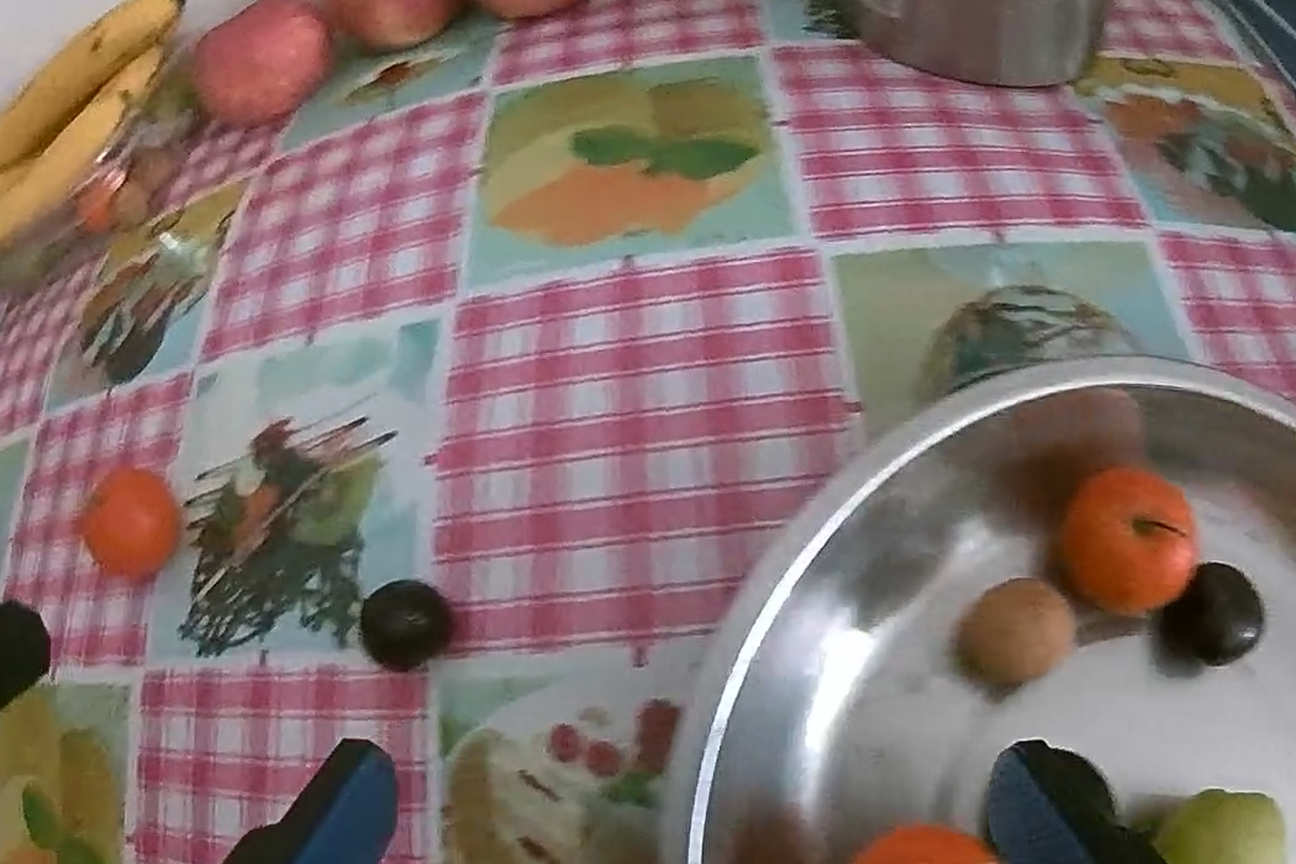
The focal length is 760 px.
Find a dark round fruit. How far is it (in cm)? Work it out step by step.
Location: (405, 625)
Opposite edges: (381, 586), (429, 661)
Apparent size = √((429 - 381)² + (661 - 586)²) = 89 px
Physical size ≈ 2.3 cm
Depth = focal length × physical size / apparent size = 760 × 2.3 / 89 = 19.6 cm
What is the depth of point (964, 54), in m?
0.239
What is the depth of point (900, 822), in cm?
16.8
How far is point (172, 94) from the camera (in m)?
0.298
